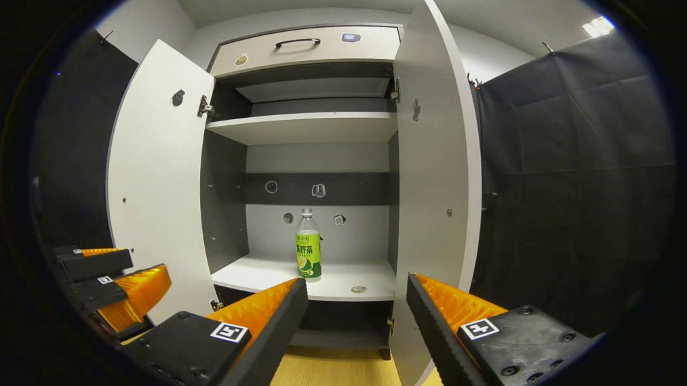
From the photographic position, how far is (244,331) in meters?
0.069

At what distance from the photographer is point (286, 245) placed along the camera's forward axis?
0.742 meters

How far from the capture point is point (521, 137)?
0.757m

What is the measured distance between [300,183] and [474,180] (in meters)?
0.635

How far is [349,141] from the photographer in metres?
0.710

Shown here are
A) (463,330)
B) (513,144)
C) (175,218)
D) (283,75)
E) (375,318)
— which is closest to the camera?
(463,330)

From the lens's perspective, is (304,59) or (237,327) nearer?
(237,327)

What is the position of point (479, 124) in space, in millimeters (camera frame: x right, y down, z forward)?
(790, -447, 1030)

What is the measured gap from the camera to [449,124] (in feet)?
0.660

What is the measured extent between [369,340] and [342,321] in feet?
0.469

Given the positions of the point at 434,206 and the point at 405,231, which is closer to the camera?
the point at 434,206

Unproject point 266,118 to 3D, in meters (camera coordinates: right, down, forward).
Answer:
(-0.180, -0.195, 0.456)

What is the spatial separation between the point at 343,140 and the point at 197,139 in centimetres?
44.9

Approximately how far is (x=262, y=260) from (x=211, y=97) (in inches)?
23.06

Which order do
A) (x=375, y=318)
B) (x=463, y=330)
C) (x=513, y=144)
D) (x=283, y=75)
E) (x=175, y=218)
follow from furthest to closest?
(x=513, y=144) → (x=375, y=318) → (x=283, y=75) → (x=175, y=218) → (x=463, y=330)

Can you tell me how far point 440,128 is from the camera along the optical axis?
22.4cm

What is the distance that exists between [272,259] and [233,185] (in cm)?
30.8

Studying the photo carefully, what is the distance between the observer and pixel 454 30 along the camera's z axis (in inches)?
59.49

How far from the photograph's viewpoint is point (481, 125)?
3.389 feet

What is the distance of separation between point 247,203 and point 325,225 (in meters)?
0.297

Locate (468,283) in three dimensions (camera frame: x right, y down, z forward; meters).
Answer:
(0.122, 0.104, 0.174)

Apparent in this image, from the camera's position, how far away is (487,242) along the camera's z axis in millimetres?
961

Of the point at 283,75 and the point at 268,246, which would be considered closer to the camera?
the point at 283,75
